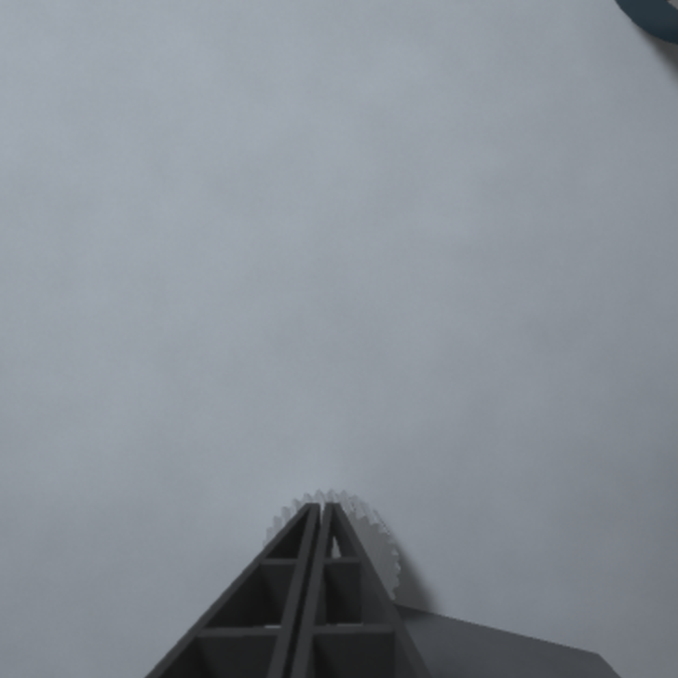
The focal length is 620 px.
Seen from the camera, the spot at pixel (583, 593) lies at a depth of 7.8 in.
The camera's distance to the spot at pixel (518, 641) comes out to 7.4 in.
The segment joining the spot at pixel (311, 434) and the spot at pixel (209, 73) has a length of 4.1 in.
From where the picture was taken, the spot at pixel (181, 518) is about 7.1 in away.
